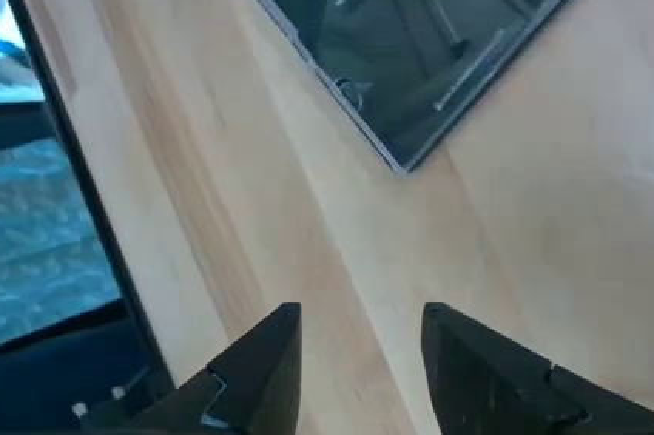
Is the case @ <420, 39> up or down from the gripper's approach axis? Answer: The gripper should go up.
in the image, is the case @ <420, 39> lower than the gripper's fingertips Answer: No.
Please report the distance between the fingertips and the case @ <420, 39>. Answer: Something like 6.9 centimeters.
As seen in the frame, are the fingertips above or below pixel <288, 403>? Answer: In the frame, the fingertips are above pixel <288, 403>.
